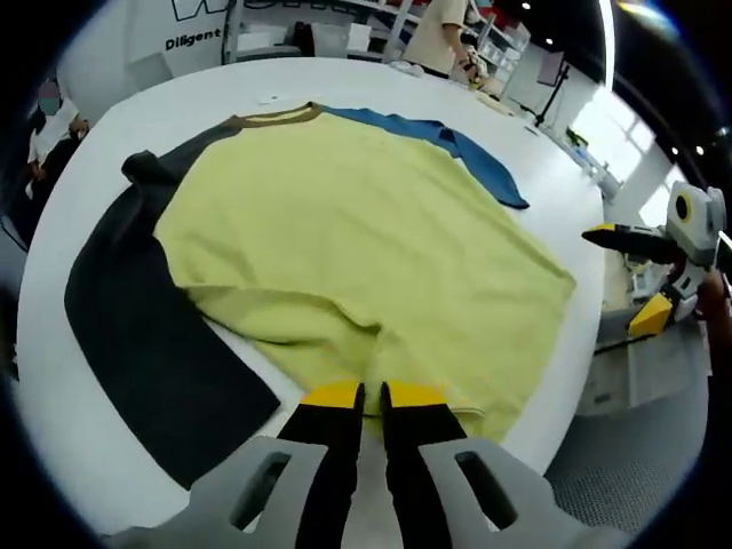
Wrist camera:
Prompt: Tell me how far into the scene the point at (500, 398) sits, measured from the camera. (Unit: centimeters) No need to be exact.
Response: 14 cm from the camera.

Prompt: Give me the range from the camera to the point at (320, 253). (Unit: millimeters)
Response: 162 mm.

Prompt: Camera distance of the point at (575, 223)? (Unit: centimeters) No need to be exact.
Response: It's roughly 37 cm from the lens.

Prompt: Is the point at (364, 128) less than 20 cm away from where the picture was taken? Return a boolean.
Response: False

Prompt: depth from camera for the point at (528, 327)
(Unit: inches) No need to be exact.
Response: It's 7 in away.

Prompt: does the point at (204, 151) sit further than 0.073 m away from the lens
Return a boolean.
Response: True

